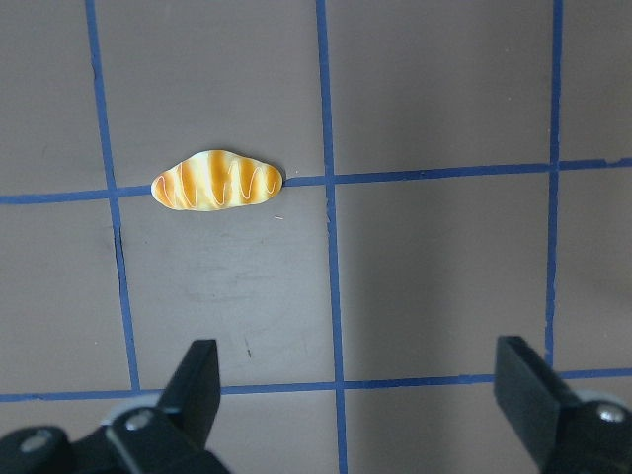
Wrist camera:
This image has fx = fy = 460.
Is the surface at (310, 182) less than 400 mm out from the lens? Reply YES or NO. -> NO.
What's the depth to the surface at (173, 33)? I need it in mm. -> About 468 mm.
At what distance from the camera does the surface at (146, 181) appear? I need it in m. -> About 0.491 m.
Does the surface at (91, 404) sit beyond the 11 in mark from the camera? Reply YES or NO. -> YES.
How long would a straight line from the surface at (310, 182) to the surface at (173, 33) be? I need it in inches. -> About 8.1 in.
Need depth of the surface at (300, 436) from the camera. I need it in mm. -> About 541 mm.
